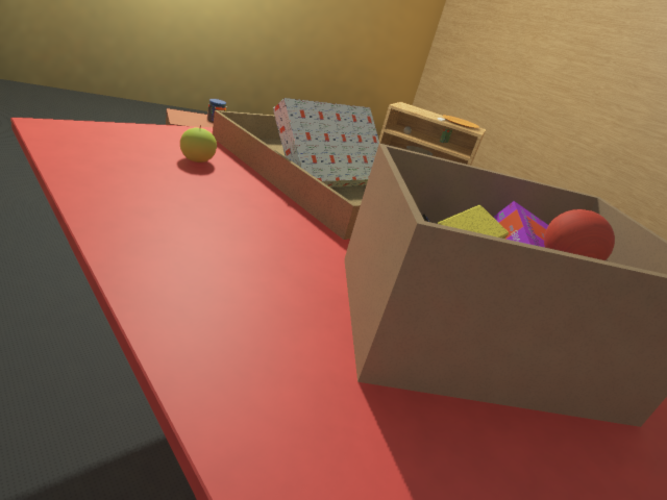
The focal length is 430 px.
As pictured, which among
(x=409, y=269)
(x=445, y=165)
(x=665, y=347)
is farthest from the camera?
(x=445, y=165)

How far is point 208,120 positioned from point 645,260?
191.4 cm

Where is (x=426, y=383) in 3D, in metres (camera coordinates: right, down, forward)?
(0.115, 0.166, 0.533)

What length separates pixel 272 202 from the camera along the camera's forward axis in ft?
3.061

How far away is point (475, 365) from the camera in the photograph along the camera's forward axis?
0.521 m

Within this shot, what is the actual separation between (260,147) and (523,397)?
0.783 meters

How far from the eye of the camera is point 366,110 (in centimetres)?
117.1

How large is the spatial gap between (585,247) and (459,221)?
0.526ft

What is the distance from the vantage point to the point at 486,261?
0.451 meters

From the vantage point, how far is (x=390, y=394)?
523mm

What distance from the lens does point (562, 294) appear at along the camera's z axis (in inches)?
18.68

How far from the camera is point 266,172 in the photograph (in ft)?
3.409

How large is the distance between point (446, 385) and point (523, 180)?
1.248 ft

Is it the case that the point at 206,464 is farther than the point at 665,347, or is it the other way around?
the point at 665,347

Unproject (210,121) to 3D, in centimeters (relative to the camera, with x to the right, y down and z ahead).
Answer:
(-59.7, -62.3, 208.7)

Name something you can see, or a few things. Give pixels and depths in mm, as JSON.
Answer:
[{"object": "box", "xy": [328, 140], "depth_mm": 1058}]

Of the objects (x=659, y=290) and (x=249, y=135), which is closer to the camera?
(x=659, y=290)

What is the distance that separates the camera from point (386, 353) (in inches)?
19.98
